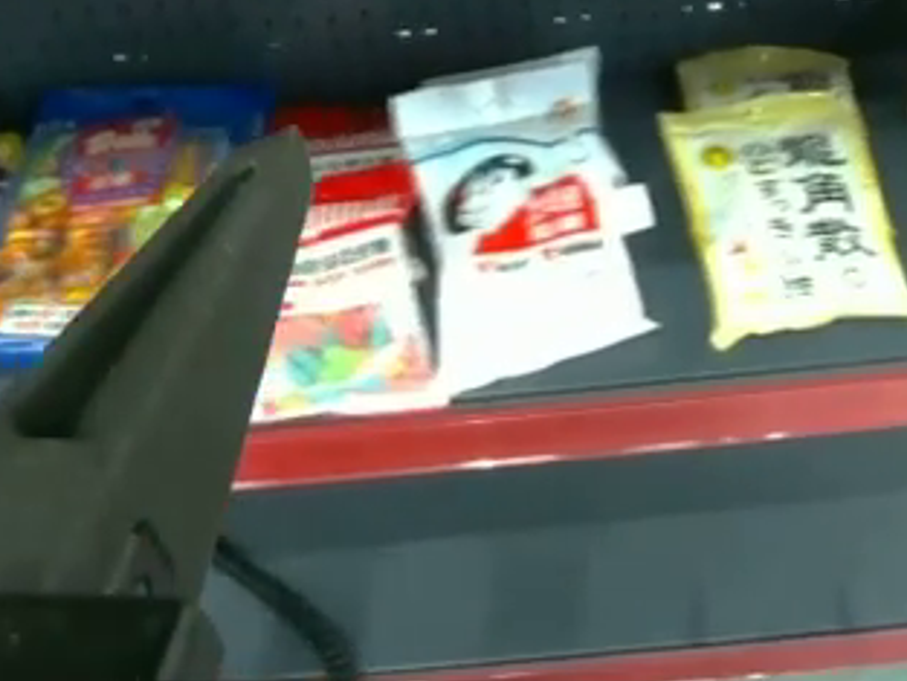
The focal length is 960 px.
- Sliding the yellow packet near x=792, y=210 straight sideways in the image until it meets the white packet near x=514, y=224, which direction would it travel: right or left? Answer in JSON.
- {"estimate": "left"}
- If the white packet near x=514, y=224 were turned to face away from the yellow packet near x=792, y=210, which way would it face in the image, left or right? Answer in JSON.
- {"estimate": "left"}
